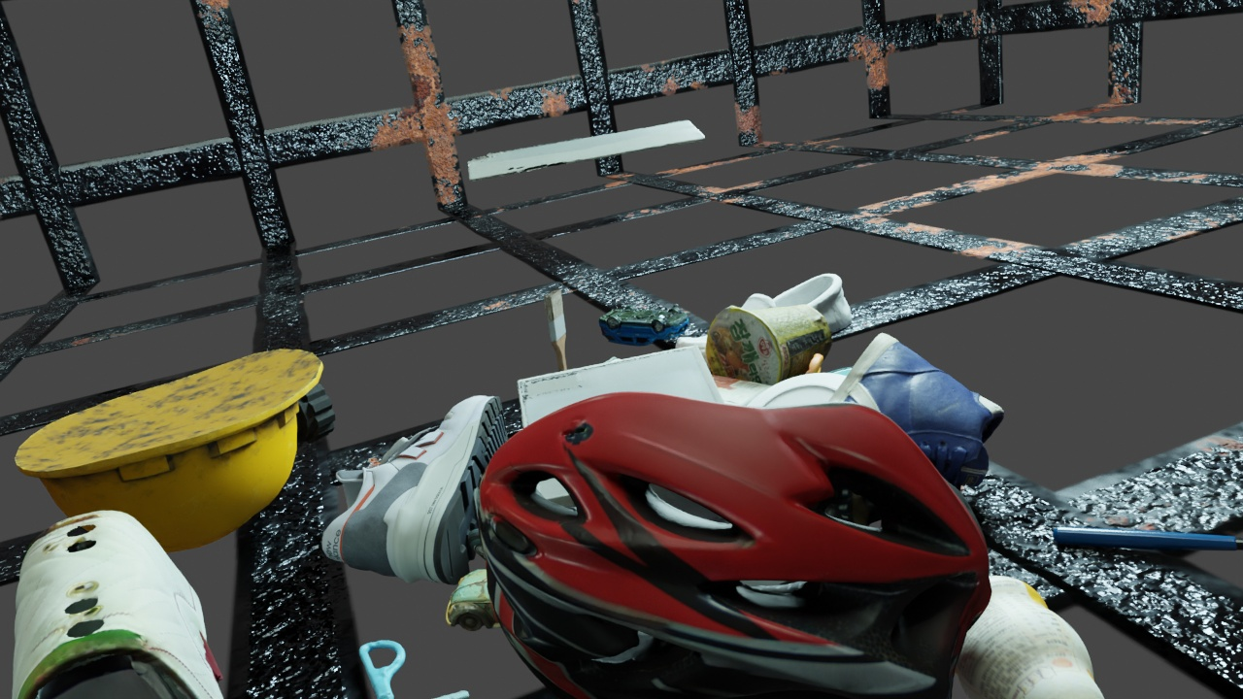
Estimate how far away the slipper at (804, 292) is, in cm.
104.4
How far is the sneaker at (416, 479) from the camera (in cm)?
75.4
